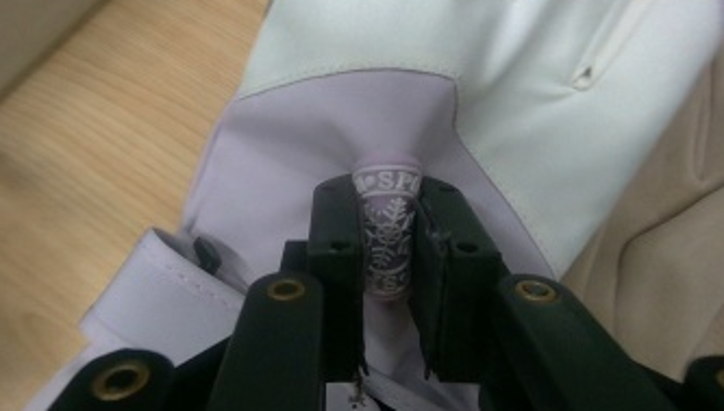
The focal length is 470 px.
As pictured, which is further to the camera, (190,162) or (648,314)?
(190,162)

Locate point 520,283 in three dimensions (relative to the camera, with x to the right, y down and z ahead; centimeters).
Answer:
(2.5, 1.2, 7.5)

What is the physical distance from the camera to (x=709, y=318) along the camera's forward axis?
0.200 meters

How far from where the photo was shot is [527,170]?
11.9 cm

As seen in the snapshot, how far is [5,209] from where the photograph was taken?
23.5 cm

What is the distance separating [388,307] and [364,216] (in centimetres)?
2.1

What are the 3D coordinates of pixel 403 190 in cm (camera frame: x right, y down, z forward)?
(0.8, -0.3, 9.9)

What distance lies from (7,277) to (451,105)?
0.231m

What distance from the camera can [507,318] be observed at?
6.9 cm

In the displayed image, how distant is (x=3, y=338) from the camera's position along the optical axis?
0.690ft

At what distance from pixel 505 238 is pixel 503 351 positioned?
0.050 meters

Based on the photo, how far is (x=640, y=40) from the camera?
0.122 m

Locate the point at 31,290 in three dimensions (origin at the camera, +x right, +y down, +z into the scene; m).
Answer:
(-0.159, 0.041, 0.219)

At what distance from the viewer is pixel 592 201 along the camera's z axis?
124 millimetres

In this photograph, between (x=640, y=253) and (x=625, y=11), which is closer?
(x=625, y=11)

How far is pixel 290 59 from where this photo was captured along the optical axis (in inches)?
4.49

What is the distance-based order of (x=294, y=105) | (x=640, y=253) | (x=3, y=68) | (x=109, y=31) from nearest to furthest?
(x=294, y=105)
(x=640, y=253)
(x=3, y=68)
(x=109, y=31)

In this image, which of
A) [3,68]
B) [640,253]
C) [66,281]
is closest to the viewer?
[640,253]

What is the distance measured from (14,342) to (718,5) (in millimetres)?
288

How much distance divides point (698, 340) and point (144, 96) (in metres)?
0.288

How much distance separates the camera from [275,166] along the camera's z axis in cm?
12.1

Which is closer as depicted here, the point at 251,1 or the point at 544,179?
the point at 544,179

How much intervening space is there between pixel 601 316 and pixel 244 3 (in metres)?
0.251
